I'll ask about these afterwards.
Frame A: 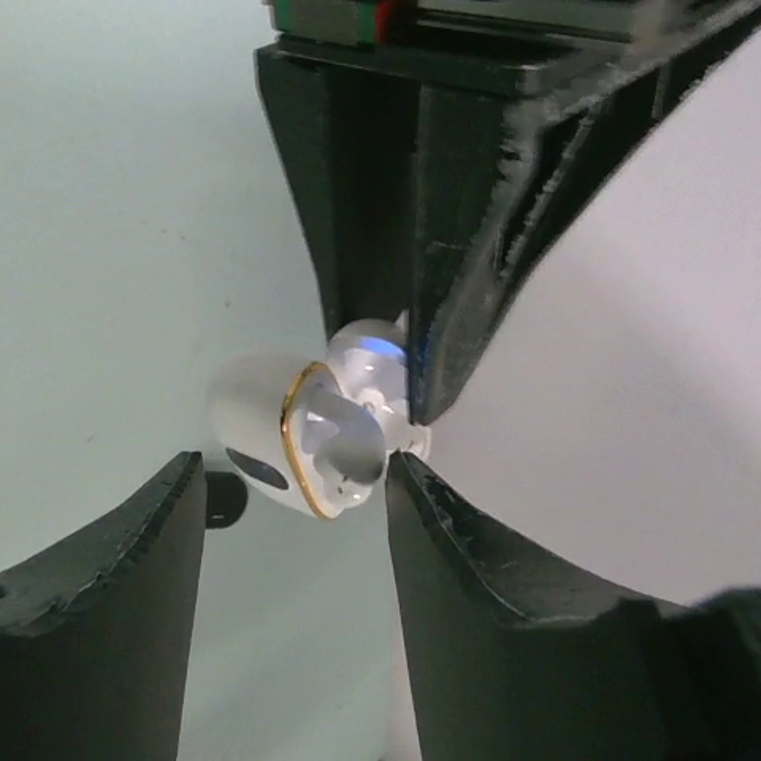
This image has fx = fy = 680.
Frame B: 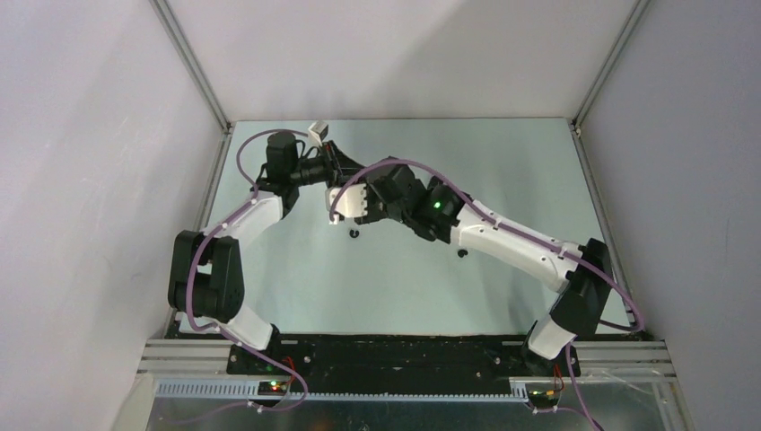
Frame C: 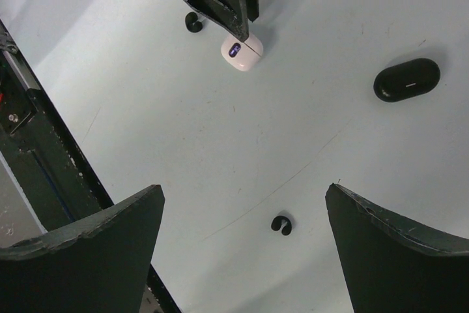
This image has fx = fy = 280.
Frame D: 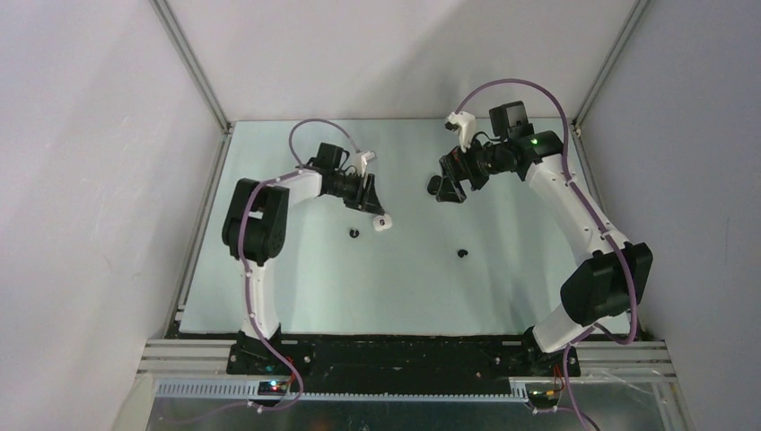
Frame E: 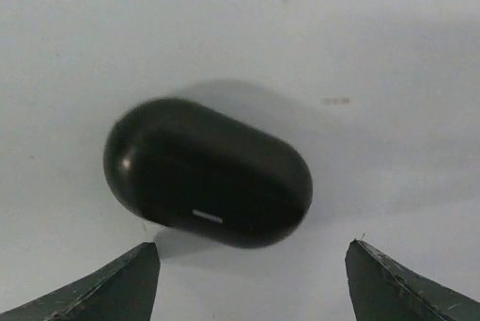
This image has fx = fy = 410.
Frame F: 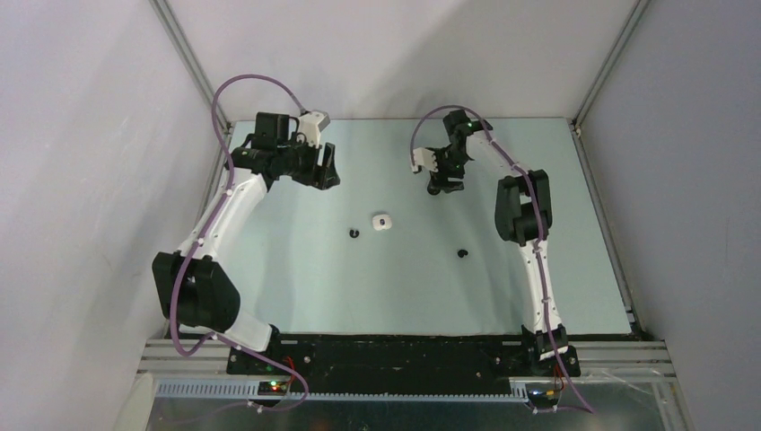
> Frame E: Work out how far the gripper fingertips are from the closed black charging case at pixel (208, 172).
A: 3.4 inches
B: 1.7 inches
B
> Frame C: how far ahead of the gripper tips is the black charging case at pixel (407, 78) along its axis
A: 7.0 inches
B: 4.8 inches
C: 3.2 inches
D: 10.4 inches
A
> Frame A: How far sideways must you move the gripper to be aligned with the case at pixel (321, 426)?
0.2 inches to the right
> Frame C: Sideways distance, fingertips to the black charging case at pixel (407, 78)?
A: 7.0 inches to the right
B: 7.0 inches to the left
A
